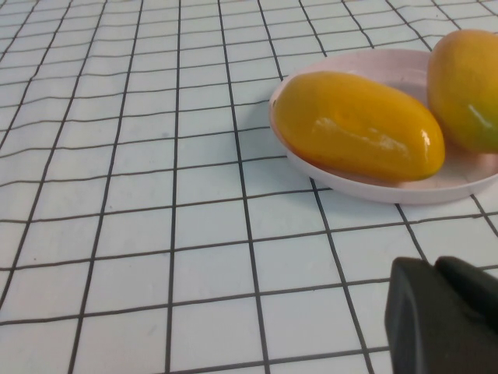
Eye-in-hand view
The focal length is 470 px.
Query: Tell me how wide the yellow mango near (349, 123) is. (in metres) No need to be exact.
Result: 0.06
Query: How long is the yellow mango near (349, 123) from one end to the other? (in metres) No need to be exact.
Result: 0.11
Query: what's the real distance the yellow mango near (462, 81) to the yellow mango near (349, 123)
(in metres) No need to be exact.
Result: 0.08
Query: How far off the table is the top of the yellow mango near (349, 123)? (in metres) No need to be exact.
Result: 0.06
